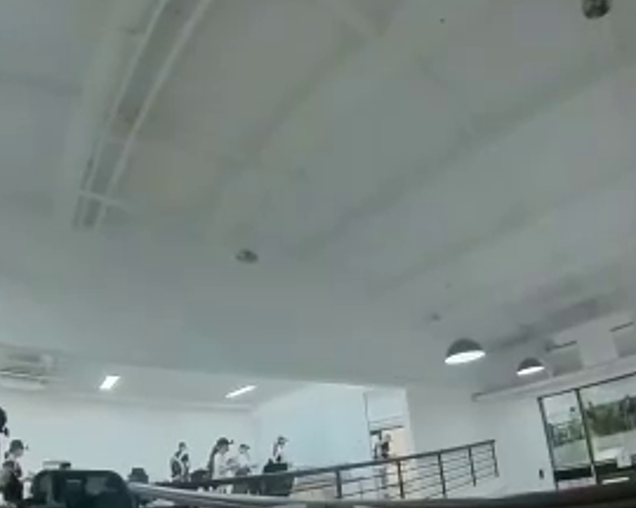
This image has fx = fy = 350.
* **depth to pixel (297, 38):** 225.7 centimeters
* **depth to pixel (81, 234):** 313.2 centimeters
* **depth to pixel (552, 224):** 347.8 centimeters
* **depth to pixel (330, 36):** 225.5 centimeters
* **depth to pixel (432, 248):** 391.4 centimeters
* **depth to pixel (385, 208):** 350.0 centimeters
